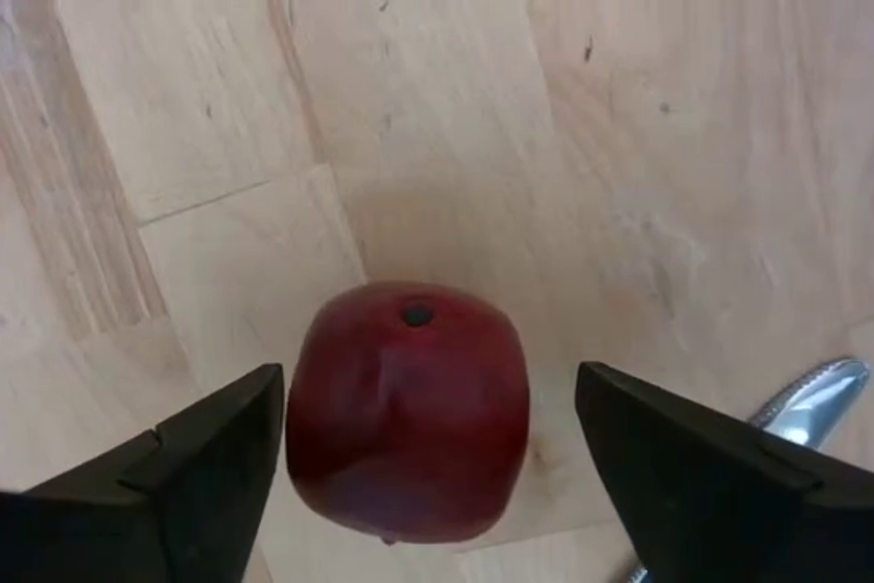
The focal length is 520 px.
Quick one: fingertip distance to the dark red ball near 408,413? 3.3 centimeters
